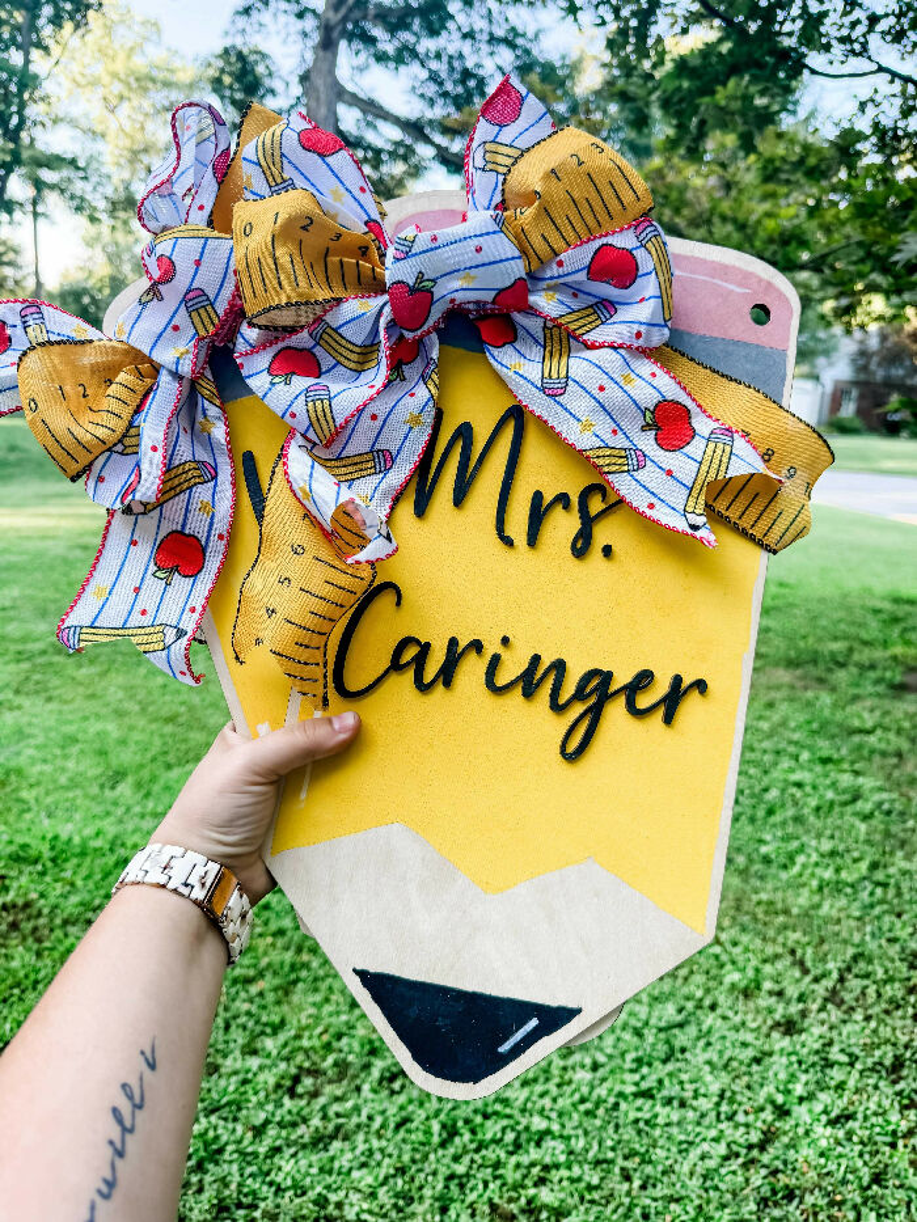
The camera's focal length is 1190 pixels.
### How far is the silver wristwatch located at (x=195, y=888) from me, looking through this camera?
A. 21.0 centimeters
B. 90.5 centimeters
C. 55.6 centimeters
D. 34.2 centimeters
C

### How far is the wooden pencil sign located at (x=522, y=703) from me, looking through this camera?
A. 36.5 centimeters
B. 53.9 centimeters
B

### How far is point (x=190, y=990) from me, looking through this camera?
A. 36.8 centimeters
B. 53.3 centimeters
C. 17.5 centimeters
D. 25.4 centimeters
B

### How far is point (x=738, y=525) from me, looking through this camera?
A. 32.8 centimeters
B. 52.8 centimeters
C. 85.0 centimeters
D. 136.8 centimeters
B

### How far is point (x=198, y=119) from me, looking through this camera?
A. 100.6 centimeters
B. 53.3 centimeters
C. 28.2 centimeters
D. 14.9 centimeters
B

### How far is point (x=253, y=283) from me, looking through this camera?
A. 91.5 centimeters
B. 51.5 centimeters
B

